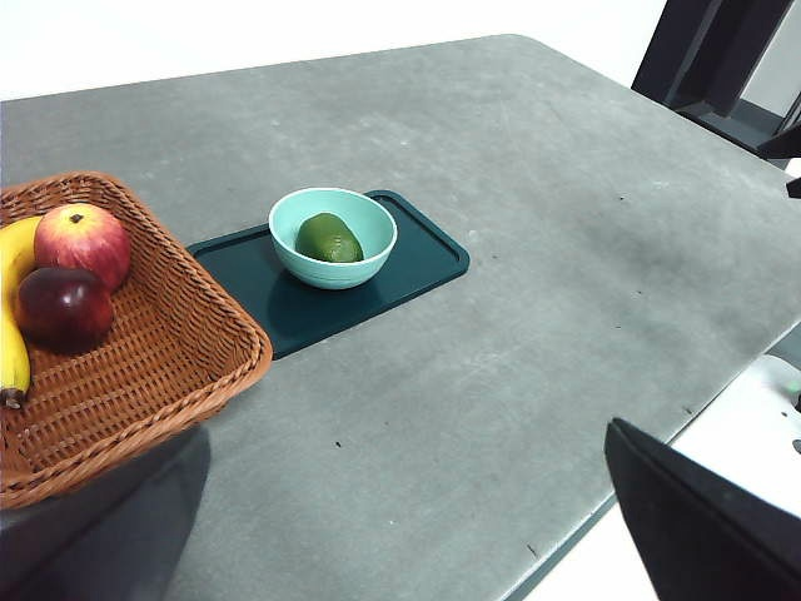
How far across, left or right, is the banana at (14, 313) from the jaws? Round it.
Left 29 centimetres
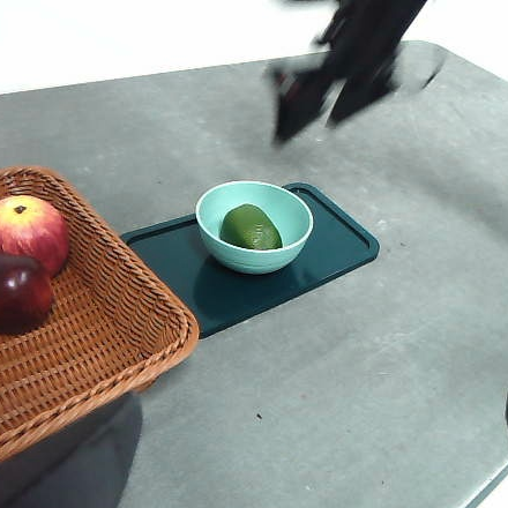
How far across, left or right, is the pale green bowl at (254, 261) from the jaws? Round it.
Left 7 centimetres
